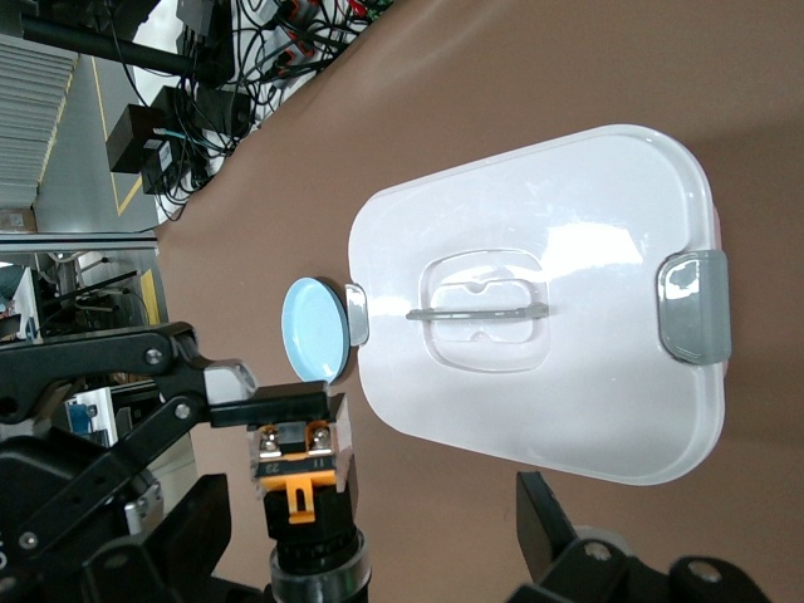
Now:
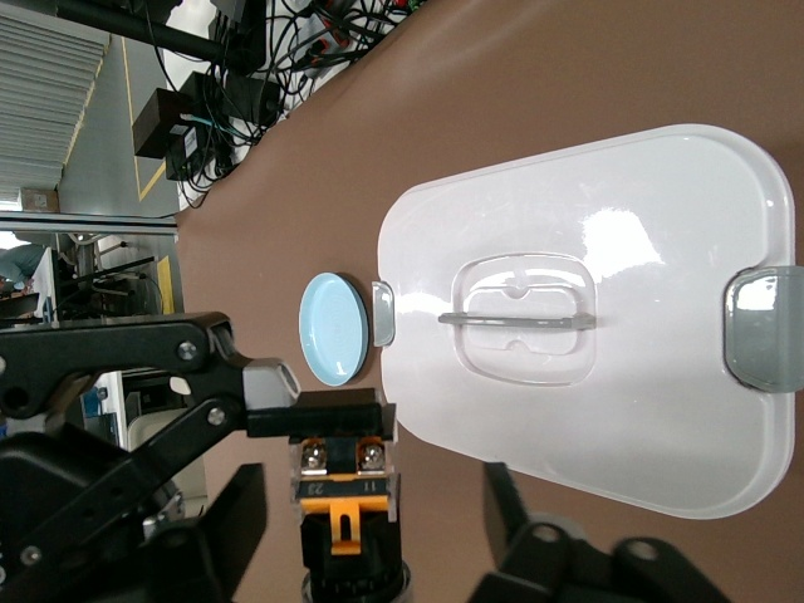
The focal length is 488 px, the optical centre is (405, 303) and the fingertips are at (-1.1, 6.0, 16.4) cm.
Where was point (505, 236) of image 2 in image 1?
[464, 235]
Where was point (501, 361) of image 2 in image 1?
[467, 352]
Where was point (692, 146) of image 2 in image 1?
[621, 144]
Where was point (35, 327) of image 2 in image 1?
[19, 344]
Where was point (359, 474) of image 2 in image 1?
[309, 453]
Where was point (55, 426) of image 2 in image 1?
[43, 429]
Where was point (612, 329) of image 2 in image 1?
[563, 316]
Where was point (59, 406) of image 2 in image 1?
[45, 411]
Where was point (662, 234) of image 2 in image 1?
[600, 226]
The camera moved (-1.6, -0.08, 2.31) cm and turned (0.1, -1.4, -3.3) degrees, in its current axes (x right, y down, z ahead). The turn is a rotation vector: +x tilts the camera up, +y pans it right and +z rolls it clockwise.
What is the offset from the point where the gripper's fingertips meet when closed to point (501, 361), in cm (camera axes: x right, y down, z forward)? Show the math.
Same point in image 1: (467, 352)
Lens distortion: small
Corrected for the turn = (467, 352) rotated by (-0.1, 1.4, 3.3) degrees = (476, 357)
Parallax in x = 476 - 501 = -25 px
Pixels from centre = 476 - 405 = 71 px
Depth = (focal length · move right - pixels from centre · move ahead) / parallax = (488 · (-1.6) - 71 · 2.31) / (-25) = (-780.8 - 164.01) / (-25) = -944.81 / (-25) = 37.8 cm
Right of the camera = (x - centre x) · depth / focal length = (501 - 405) · 37.8 / 488 = 7.4 cm
Down from the camera = (y - centre y) · depth / focal length = (361 - 303) · 37.8 / 488 = 4.5 cm
Offset = (right, down, depth) - fingertips = (7.4, 4.5, 37.8) - (-1.1, 6.0, 16.4) = (8.5, -1.5, 21.4) cm
Between the fingers? no
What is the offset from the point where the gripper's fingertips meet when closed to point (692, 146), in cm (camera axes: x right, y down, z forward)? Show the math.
Same point in image 1: (621, 144)
Lens distortion: small
Corrected for the turn = (621, 144) rotated by (-0.1, 1.4, 3.3) degrees = (644, 156)
Parallax in x = 644 - 692 = -48 px
Pixels from centre = 644 - 405 = 239 px
Depth = (focal length · move right - pixels from centre · move ahead) / parallax = (488 · (-1.6) - 239 · 2.31) / (-48) = (-780.8 - 552.09) / (-48) = -1332.89 / (-48) = 27.8 cm
Right of the camera ≈ 16.6 cm
Down from the camera ≈ -9.0 cm
Offset = (right, down, depth) - fingertips = (16.6, -9.0, 27.8) - (-1.1, 6.0, 16.4) = (17.7, -15.0, 11.4) cm
Between the fingers? no
